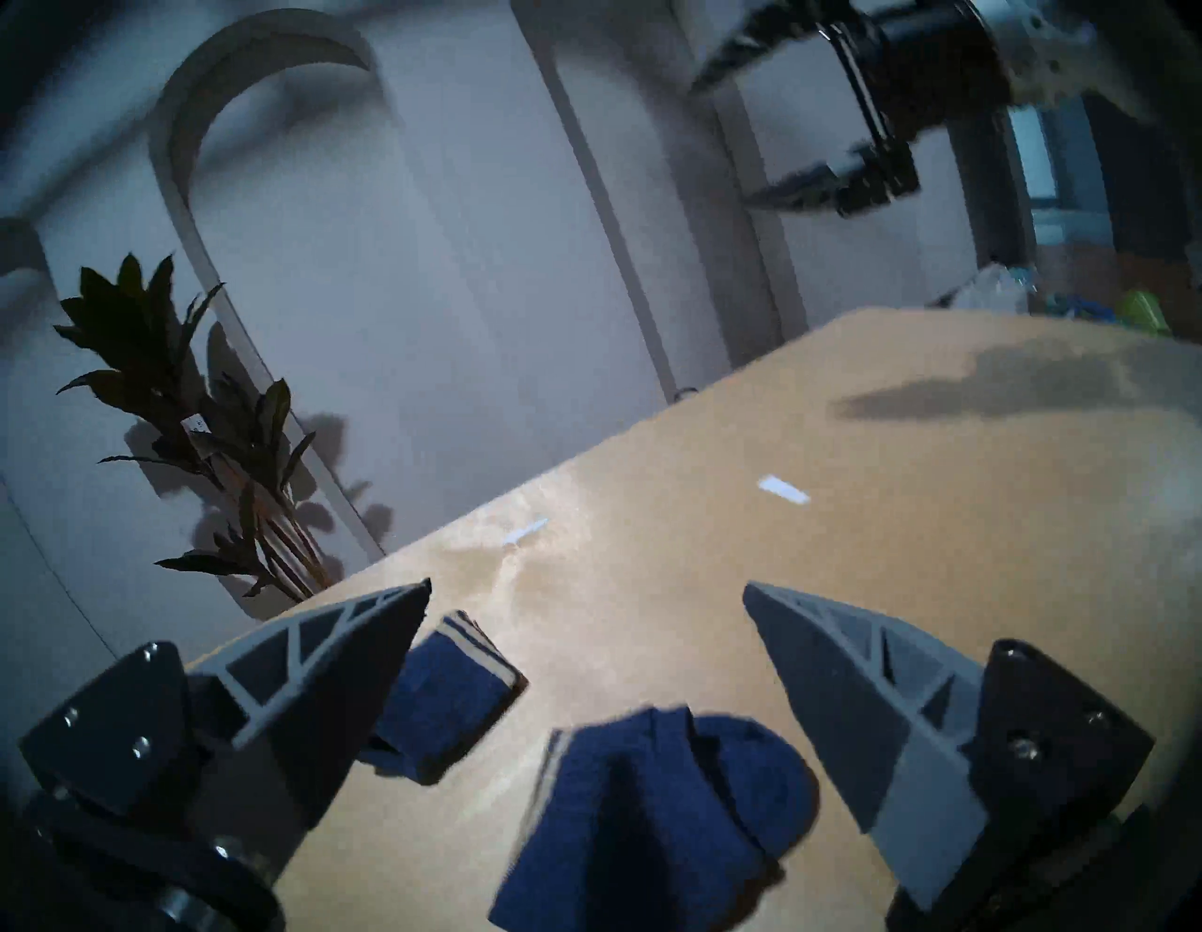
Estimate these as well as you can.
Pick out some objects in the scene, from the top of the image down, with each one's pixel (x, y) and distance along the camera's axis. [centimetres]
1. clear plastic bag: [994, 288]; 130.2 cm
2. green leafy plant: [229, 438]; 125.8 cm
3. white tape piece: [772, 484]; 32.7 cm
4. navy blue sock: [450, 688]; 24.3 cm
5. navy blue sock: [649, 820]; 15.5 cm

